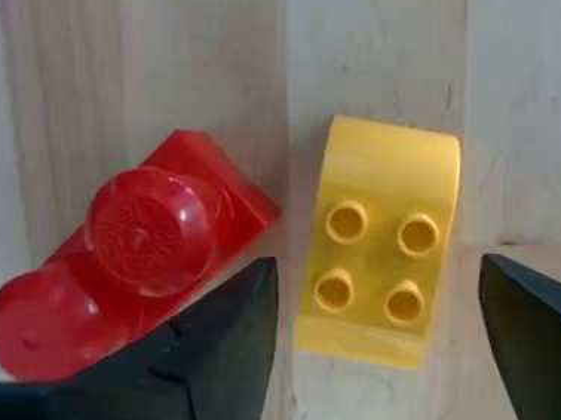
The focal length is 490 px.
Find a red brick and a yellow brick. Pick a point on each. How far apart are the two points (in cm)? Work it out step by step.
Red brick: at (115, 257), depth ≈ 9.6 cm
Yellow brick: at (377, 239), depth ≈ 11.0 cm
Gap across the image ≈ 5.3 cm
Depth gap = 11.0 - 9.6 = 1.4 cm
Total distance = √(gap across the image² + depth gap²) = √(5.3² + 1.4²) = 5.5 cm
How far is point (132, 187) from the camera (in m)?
0.096
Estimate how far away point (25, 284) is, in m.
0.101
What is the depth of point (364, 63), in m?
0.126
